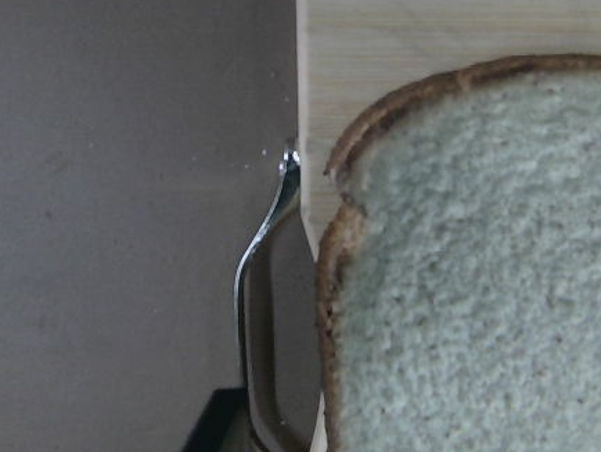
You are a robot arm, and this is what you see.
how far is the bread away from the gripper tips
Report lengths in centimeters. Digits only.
4
